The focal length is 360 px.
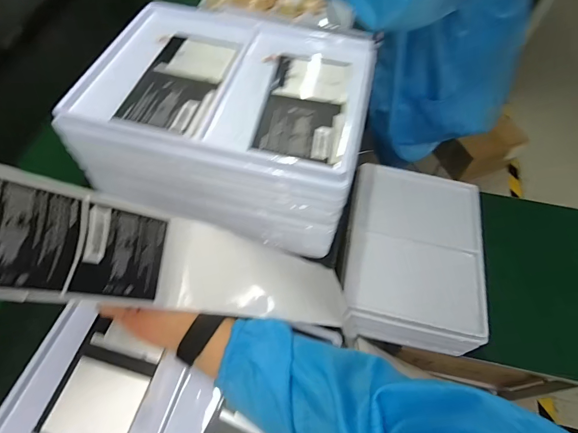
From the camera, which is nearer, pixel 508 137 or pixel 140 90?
pixel 140 90

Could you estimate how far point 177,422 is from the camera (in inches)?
16.07

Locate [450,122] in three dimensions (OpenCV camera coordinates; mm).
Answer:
(409, -238, 919)

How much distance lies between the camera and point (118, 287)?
1.014ft

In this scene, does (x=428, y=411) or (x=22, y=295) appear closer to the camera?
(x=22, y=295)

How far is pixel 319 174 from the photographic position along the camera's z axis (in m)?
0.373

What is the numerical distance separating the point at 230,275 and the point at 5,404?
0.258 m

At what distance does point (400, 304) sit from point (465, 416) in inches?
15.33

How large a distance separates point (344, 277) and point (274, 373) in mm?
307

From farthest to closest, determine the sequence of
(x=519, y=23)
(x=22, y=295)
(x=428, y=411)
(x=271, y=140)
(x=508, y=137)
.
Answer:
(x=508, y=137), (x=519, y=23), (x=271, y=140), (x=428, y=411), (x=22, y=295)

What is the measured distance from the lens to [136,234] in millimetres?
324

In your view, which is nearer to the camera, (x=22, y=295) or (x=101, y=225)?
(x=22, y=295)

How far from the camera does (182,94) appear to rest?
41.9 cm

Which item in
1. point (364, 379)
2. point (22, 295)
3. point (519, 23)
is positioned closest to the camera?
point (22, 295)

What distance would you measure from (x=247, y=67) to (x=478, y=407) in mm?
422

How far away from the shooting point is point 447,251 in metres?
0.694

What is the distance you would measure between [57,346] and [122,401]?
9.7cm

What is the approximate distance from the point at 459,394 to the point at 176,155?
346mm

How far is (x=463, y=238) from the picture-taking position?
70.2 centimetres

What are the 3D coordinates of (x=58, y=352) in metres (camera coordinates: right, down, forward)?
(-0.253, 0.149, 0.397)

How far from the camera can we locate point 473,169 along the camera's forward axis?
1.353 m

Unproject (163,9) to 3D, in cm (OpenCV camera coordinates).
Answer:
(-17.7, -29.2, 50.9)

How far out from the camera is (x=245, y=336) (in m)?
0.363
